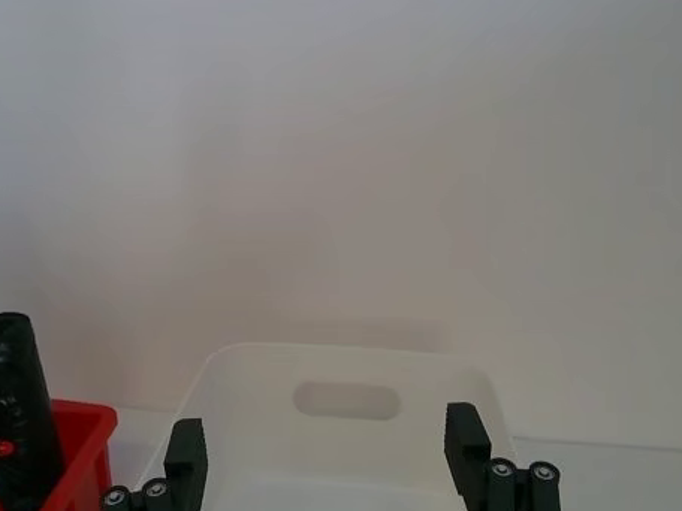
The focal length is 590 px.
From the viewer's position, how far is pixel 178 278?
0.484 m

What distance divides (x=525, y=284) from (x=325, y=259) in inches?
6.15

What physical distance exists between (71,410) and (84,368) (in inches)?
4.53

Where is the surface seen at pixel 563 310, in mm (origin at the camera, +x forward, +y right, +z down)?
(468, 173, 42)

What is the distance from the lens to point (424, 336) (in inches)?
19.17

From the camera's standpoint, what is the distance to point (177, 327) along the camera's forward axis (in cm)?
50.3

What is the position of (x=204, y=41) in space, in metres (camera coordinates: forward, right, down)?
(0.411, -0.097, -0.153)

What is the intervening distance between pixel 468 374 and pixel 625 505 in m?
0.168

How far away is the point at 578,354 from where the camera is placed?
482 millimetres

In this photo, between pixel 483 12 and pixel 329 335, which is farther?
pixel 329 335

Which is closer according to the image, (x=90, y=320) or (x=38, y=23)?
(x=38, y=23)

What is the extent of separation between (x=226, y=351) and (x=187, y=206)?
12.2 cm

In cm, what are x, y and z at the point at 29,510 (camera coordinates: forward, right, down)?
(36.4, -19.8, 16.2)

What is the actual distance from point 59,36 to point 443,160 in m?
0.295

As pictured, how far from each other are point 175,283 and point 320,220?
13.5cm

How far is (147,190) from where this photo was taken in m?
0.457

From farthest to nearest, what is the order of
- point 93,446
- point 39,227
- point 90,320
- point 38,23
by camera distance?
1. point 90,320
2. point 39,227
3. point 38,23
4. point 93,446

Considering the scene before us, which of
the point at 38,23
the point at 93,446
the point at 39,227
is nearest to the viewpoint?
the point at 93,446

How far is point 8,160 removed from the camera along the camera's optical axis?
17.90 inches

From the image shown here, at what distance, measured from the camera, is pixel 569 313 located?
1.539 ft

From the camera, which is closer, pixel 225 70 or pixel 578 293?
pixel 225 70

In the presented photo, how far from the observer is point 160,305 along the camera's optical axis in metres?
0.495

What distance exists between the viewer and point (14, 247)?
48.3 centimetres
